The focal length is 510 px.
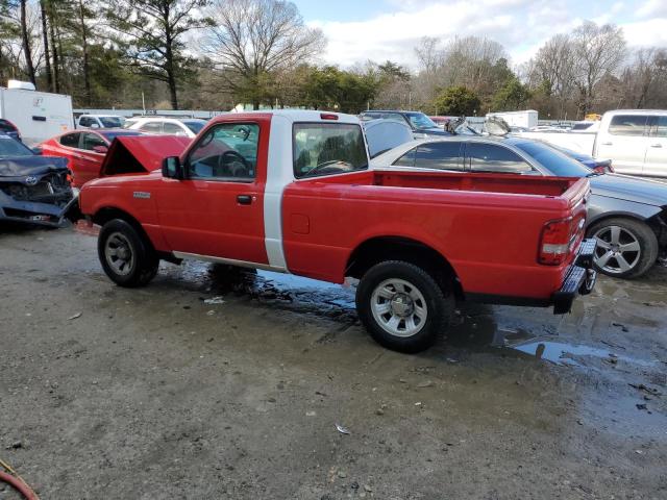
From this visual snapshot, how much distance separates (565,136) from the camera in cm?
1362

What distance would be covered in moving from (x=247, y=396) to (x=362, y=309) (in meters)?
1.18

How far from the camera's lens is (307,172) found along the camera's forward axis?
462cm

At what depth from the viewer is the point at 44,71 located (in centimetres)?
4053

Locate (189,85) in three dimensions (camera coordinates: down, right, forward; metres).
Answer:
(-13.19, -11.60, 41.19)

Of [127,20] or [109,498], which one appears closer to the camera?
[109,498]

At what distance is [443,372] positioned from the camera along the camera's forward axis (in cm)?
386

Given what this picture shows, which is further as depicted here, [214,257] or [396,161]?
[396,161]

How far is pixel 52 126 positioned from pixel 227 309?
57.2 ft

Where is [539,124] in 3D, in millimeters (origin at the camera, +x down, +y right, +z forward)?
(-9969, 16340, 40688)

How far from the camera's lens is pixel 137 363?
398cm

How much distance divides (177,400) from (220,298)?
2.11m

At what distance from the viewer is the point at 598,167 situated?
8211 millimetres

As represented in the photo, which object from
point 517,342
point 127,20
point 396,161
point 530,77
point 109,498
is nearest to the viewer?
point 109,498

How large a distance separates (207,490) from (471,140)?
5.90 meters

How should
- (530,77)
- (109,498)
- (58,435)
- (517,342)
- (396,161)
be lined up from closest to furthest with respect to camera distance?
(109,498) < (58,435) < (517,342) < (396,161) < (530,77)

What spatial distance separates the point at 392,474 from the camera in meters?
2.74

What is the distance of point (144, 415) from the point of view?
10.7ft

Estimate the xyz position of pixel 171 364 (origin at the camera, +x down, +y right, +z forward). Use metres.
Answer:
(0.88, -1.26, 3.97)

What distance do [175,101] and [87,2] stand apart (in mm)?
8840

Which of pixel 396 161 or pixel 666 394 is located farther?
pixel 396 161

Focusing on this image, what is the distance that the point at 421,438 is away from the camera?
10.0 ft

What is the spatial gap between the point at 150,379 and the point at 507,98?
56.7 m
